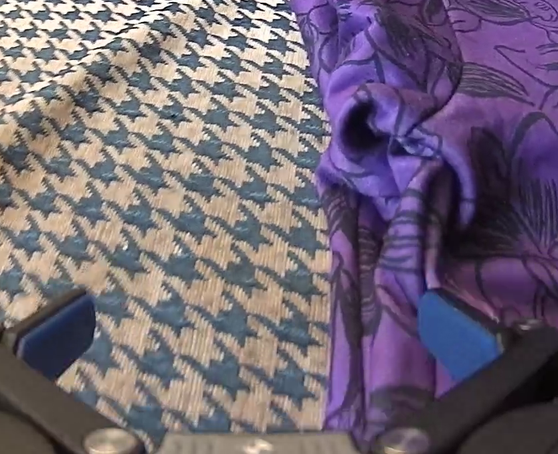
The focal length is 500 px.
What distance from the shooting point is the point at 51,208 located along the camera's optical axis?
215 millimetres

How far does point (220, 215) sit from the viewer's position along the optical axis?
0.725 ft

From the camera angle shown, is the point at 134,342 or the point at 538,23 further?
the point at 538,23

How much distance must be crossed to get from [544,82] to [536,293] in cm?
10.9

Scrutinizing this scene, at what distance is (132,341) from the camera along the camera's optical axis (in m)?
0.184

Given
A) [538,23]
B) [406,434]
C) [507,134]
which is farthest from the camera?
[538,23]

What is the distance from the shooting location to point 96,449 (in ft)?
0.205

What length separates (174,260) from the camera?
0.676ft

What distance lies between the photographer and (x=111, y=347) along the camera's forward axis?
0.181 m

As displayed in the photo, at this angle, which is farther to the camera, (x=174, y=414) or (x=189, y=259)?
(x=189, y=259)

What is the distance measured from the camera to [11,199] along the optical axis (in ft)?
0.709

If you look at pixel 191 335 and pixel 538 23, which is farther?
pixel 538 23

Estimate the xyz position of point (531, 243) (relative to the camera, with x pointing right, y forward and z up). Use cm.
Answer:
(10.9, 19.7, -0.9)

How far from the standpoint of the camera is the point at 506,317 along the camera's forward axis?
0.594 feet

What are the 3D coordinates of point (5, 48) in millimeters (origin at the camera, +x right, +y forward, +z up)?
(-179, 276, 114)

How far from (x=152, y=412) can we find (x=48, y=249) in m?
0.086

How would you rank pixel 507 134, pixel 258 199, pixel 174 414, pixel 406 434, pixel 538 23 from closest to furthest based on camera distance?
pixel 406 434 < pixel 174 414 < pixel 507 134 < pixel 258 199 < pixel 538 23

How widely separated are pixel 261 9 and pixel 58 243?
0.206 metres

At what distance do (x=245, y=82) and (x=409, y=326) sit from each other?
0.169m

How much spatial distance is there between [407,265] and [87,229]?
13.6 centimetres

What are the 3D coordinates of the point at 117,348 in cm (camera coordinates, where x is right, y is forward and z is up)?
(-6.1, 18.2, -4.8)

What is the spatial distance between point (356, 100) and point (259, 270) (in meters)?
0.079

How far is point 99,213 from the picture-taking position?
0.709ft
